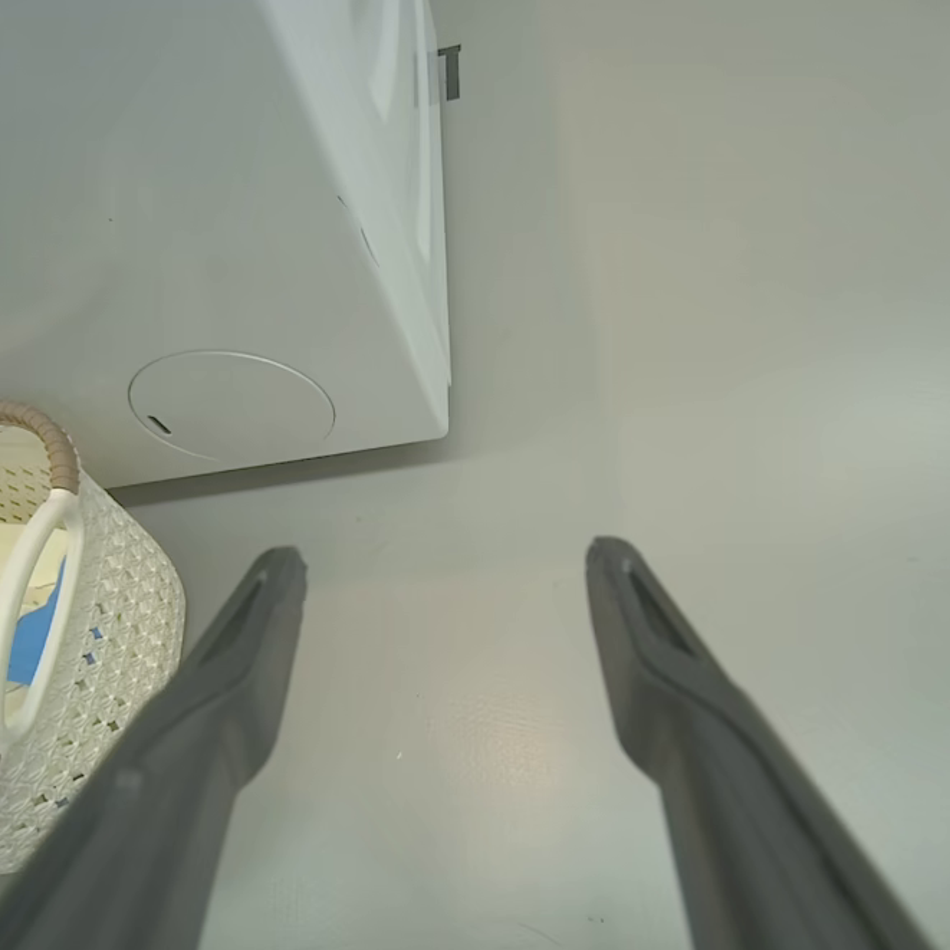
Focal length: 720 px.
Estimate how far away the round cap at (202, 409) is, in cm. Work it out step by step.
Real span ≈ 10.8 cm
Opposite edges: (130, 409), (334, 409)
Span in the image = 334 − 130 = 204 px
Distance from the camera = focal length × real span ÷ span in the image = 720 × 10.8 ÷ 204 = 38.1 cm
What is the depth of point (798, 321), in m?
0.439
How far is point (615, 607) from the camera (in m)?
0.093
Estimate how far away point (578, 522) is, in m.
0.407
